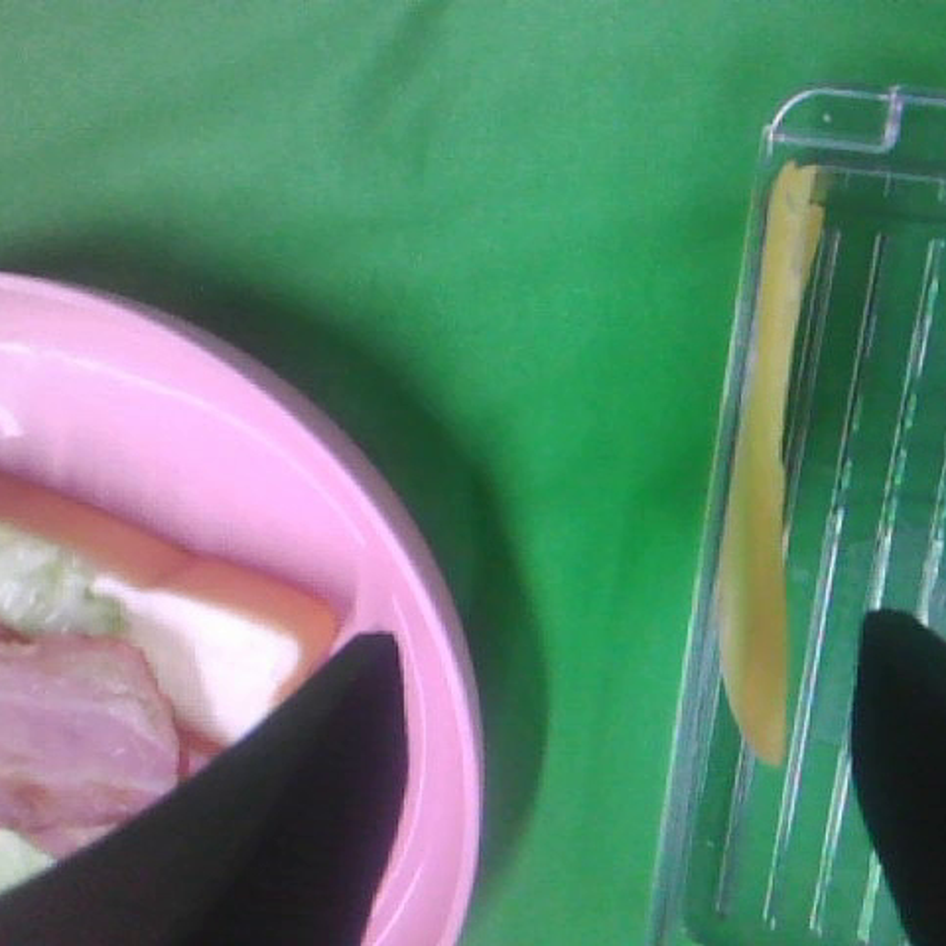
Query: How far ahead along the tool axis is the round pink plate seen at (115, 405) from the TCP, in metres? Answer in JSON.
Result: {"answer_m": 0.115}
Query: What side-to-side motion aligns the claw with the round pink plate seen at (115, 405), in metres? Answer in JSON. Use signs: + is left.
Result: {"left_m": 0.111}
